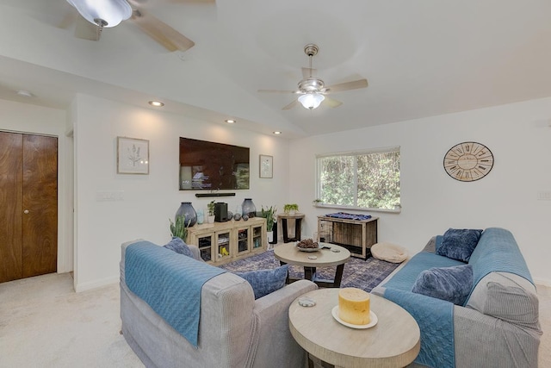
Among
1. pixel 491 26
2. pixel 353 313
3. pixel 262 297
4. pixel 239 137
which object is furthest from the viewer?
pixel 239 137

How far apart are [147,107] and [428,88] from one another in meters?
3.78

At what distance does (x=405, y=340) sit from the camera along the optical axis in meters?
1.08

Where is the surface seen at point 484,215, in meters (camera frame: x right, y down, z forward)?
(2.92, 0.43, 3.41)

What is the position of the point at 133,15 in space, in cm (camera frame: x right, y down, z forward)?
(-104, -123, 178)

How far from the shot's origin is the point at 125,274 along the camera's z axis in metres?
1.86

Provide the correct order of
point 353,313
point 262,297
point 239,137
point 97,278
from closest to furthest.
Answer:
point 353,313 → point 262,297 → point 97,278 → point 239,137

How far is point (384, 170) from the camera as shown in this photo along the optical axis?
14.4 ft

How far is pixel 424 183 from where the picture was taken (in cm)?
391

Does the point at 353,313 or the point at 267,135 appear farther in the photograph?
the point at 267,135

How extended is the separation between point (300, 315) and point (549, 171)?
12.3 feet

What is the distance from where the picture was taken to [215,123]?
421 cm

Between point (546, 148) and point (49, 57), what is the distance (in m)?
5.55

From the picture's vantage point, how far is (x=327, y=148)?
5082mm

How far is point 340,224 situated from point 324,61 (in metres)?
2.79

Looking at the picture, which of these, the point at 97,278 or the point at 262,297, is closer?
the point at 262,297

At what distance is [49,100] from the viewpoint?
3.05 m

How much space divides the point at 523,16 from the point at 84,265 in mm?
5084

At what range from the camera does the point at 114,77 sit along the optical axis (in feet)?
8.71

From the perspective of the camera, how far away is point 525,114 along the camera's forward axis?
10.3 ft

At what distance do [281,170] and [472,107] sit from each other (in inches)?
135

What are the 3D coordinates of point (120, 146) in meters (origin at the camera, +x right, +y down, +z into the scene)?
(-1.98, -0.49, 3.13)

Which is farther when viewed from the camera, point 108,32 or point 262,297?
point 108,32
